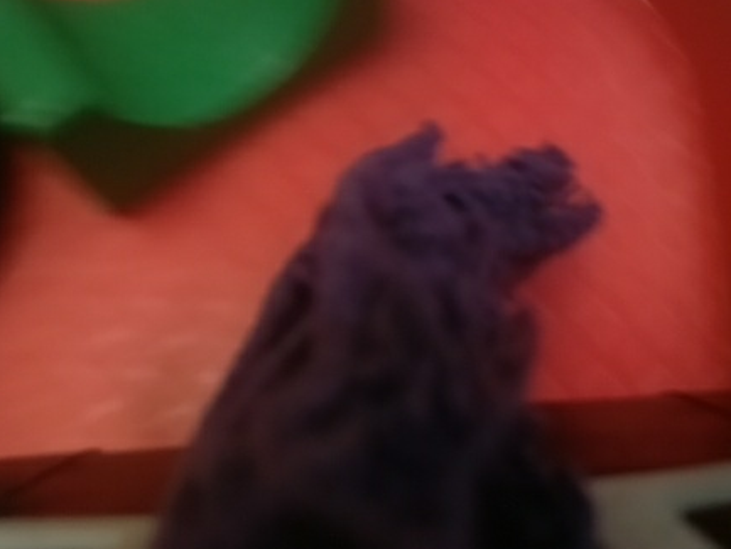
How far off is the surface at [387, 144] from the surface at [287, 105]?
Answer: 20 mm
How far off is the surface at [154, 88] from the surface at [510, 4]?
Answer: 72 mm
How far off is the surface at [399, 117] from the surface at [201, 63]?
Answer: 36 mm
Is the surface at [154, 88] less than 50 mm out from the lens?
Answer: Nope
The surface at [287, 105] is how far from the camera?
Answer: 103 mm
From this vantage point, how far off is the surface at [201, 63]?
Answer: 92 mm
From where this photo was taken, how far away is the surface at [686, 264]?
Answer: 99 mm
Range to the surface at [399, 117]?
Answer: 104 mm
